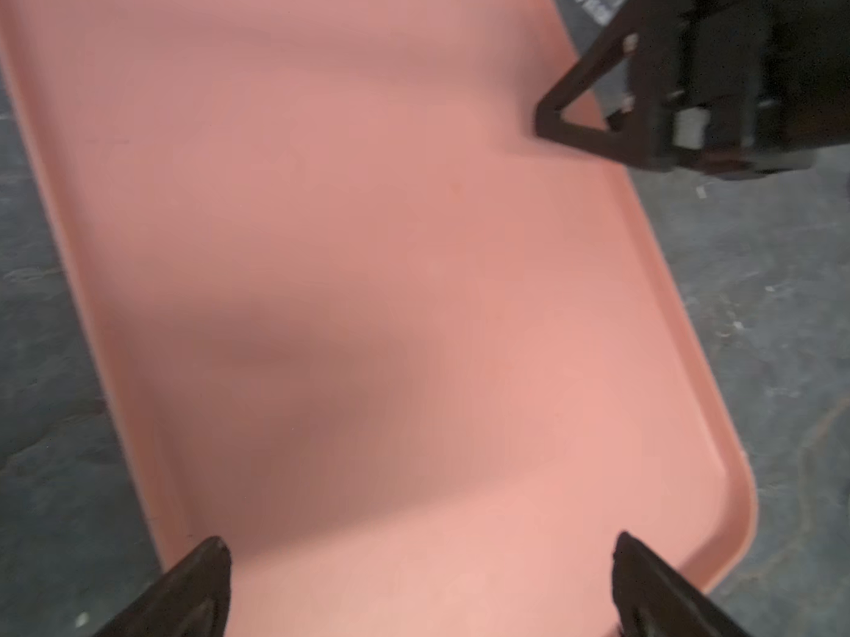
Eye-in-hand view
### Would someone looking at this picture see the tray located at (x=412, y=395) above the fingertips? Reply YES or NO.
YES.

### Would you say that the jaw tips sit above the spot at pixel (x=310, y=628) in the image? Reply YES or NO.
YES.

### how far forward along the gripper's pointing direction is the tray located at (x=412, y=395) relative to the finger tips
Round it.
Along the gripper's pointing direction, the tray lies ahead of the fingertips by 9 centimetres.

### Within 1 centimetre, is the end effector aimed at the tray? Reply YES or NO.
NO

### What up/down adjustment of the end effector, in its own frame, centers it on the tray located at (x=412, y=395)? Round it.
The up/down move of the end effector in its own frame that lines it up with the tray located at (x=412, y=395) is 2 centimetres down.

